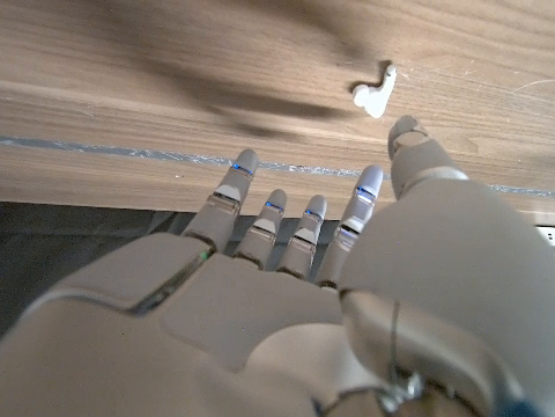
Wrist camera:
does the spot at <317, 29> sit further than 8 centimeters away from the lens yes
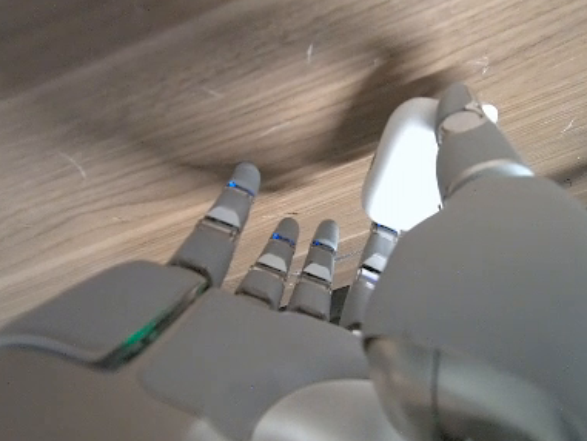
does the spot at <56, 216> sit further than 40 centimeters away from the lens no
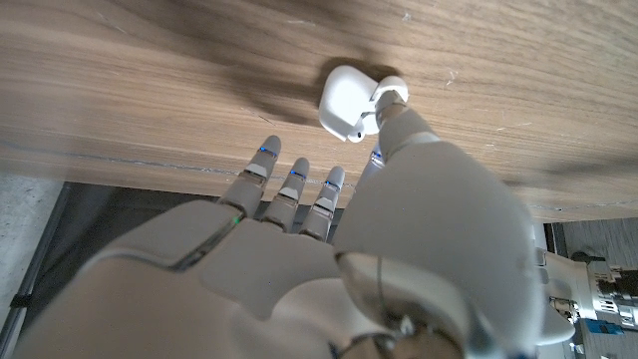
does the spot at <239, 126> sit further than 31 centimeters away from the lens no
